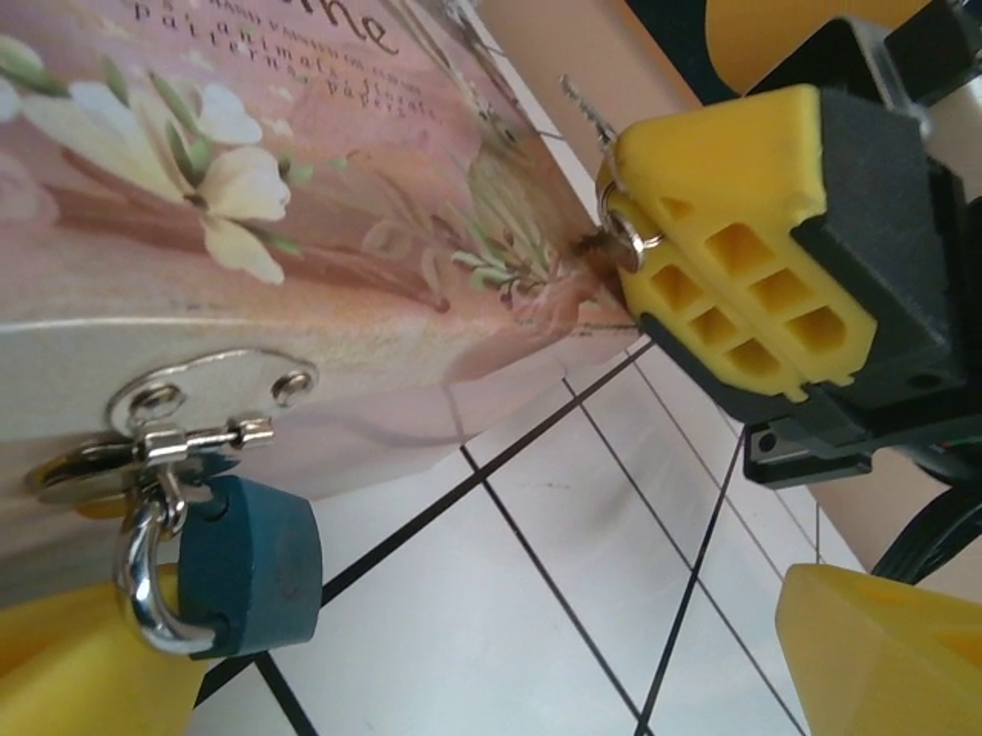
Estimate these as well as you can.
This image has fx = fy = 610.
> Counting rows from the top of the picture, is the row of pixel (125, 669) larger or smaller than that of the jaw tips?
The row number is larger for pixel (125, 669).
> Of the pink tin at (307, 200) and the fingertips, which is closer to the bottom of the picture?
The fingertips are nearer the bottom of the picture than the pink tin at (307, 200).
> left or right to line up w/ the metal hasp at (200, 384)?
My answer: left.
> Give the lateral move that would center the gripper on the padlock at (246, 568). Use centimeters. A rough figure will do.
It's 3 centimeters to the left.
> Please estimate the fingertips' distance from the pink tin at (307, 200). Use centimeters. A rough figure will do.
I estimate 6 centimeters.
